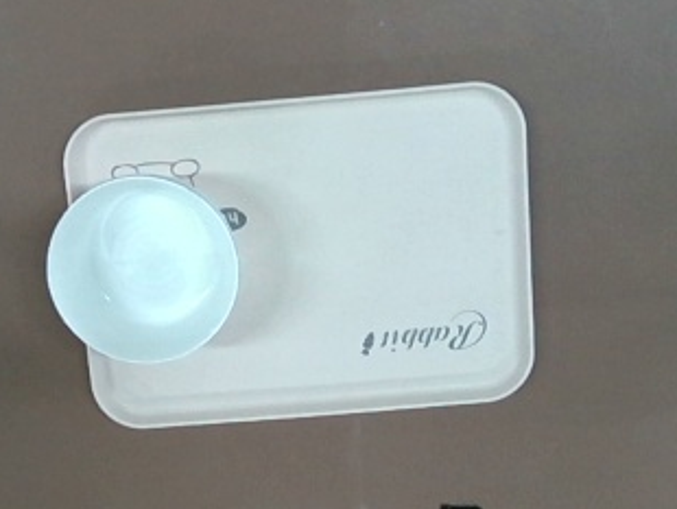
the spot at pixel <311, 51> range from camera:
21.7 in
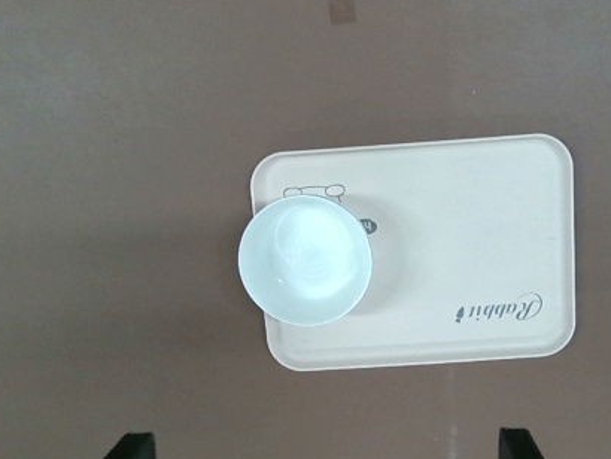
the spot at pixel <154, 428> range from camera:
24.7 in
